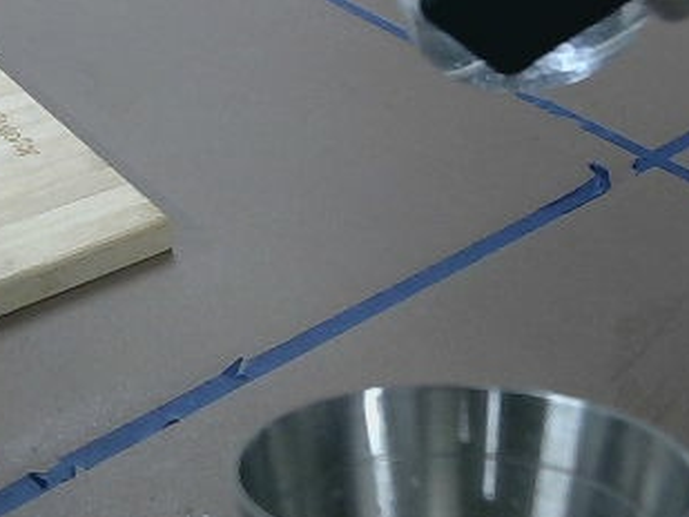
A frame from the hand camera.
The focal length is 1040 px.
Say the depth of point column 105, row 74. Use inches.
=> 24 in
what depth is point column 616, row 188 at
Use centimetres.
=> 51 cm
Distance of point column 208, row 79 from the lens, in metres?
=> 0.60 m
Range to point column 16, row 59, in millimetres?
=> 616 mm
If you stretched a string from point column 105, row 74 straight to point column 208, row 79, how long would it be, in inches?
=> 2 in
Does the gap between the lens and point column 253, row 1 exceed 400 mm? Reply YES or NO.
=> YES
